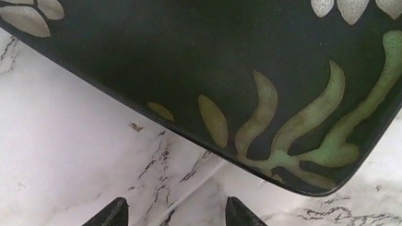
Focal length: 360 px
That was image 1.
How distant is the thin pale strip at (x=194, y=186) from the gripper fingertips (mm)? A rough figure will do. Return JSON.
{"result_mm": 15}
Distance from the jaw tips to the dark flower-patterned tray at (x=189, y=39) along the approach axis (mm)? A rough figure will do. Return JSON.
{"result_mm": 45}
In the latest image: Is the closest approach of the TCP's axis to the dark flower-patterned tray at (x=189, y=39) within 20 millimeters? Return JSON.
{"result": false}
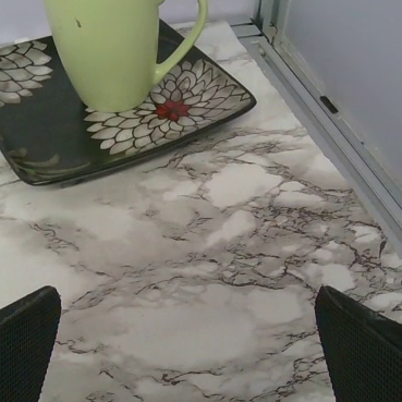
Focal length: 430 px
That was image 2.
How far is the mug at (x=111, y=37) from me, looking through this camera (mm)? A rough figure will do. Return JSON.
{"result_mm": 293}
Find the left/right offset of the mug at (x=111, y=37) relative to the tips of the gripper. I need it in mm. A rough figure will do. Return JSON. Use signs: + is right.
{"right_mm": -52}
